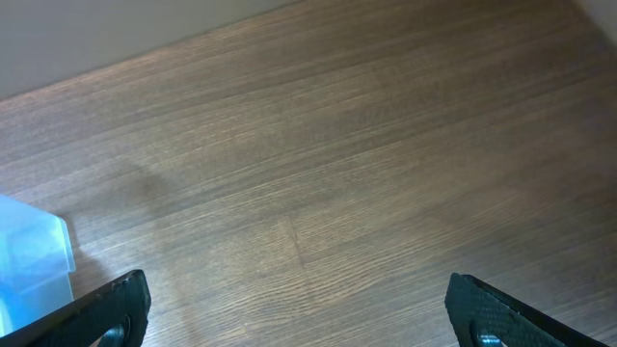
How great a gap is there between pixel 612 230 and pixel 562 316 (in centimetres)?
11.3

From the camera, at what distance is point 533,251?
1.075 ft

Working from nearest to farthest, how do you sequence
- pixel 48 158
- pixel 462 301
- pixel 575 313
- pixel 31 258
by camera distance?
pixel 462 301, pixel 31 258, pixel 575 313, pixel 48 158

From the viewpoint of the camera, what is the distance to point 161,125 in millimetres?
392

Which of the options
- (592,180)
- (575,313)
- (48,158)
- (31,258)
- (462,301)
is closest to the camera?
(462,301)

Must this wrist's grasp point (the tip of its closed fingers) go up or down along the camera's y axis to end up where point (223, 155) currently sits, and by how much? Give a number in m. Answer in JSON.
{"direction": "up", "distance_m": 0.055}

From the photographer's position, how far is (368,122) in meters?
0.385

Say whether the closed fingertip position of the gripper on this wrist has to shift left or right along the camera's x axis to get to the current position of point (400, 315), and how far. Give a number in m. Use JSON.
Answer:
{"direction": "right", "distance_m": 0.095}

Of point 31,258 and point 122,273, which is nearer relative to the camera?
point 31,258

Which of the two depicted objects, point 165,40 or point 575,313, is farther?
point 165,40

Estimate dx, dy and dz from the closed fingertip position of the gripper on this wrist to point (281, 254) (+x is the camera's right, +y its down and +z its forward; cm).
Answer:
(-2.6, 5.3, 24.0)

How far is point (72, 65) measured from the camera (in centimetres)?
41.0

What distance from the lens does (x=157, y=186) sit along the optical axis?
365 mm

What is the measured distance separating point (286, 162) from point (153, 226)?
0.545 ft

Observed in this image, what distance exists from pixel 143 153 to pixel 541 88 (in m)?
0.506

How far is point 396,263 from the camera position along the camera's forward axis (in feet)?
1.076

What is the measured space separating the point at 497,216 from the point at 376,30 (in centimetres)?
28.6

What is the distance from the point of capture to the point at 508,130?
0.376 metres

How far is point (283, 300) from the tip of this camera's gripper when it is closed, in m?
0.245

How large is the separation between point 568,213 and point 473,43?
24.2 cm

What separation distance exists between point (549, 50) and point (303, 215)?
39.7 centimetres

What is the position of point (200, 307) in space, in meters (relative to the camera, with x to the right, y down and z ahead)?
(-0.108, 0.139, 0.319)

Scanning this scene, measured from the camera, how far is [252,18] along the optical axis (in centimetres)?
44.7

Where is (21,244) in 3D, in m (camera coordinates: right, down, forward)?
(-0.244, 0.062, 0.266)

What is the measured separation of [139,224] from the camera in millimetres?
350

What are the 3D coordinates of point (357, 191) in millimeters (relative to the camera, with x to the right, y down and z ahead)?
(58, 22, 356)

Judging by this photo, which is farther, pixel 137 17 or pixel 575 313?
pixel 137 17
